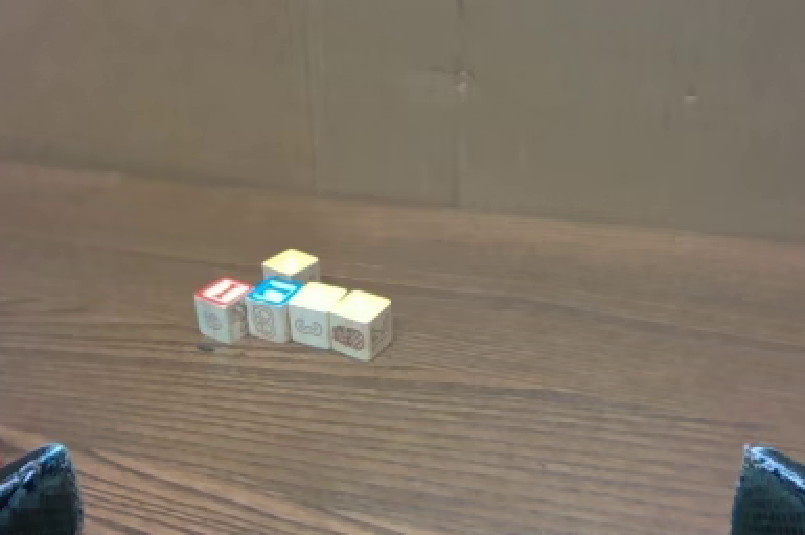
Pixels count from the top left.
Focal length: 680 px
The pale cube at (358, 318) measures 3.7 centimetres across.
